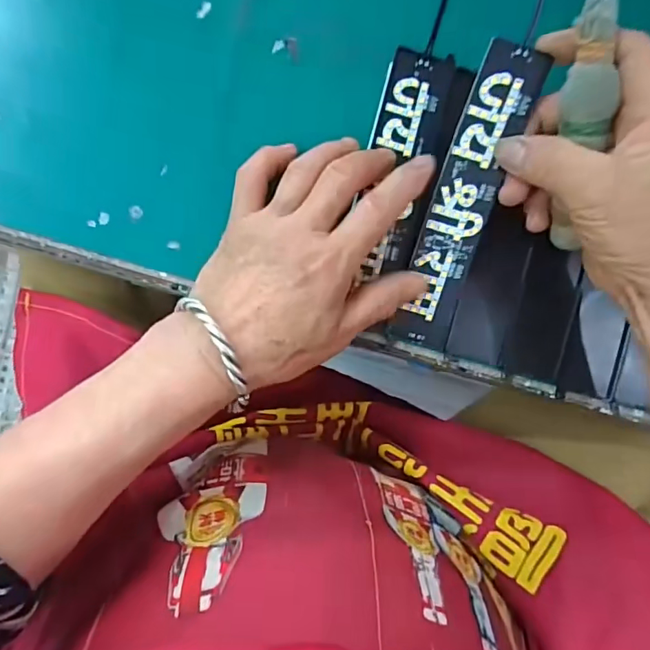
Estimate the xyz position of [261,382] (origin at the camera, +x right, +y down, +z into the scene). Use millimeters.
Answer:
(-33, 30, 256)

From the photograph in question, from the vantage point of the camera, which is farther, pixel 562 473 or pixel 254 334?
pixel 562 473

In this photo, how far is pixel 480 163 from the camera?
0.277 meters

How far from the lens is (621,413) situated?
325mm

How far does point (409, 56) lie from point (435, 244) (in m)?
0.119

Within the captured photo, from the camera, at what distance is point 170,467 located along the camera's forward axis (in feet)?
1.050

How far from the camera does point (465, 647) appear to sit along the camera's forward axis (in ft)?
0.810

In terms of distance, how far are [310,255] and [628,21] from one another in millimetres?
374

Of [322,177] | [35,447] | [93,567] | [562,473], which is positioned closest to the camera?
[35,447]

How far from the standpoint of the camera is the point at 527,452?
0.366 m

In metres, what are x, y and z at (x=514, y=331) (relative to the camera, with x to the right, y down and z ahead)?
(0.120, 0.004, 0.314)

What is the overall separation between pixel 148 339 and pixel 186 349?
23 mm

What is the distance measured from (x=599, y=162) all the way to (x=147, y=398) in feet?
0.799

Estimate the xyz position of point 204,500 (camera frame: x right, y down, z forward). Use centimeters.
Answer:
(-7.2, 10.5, 29.5)

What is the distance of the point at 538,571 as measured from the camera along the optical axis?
316mm

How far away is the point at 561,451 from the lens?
45.9cm

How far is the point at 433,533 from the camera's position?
305mm

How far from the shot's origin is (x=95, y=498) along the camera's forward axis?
242 mm

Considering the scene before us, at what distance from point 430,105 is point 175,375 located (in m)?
0.220

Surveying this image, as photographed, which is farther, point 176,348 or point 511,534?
point 511,534

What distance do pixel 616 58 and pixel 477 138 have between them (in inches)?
2.76

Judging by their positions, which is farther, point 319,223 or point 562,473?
point 562,473

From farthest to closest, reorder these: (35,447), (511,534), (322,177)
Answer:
(511,534), (322,177), (35,447)
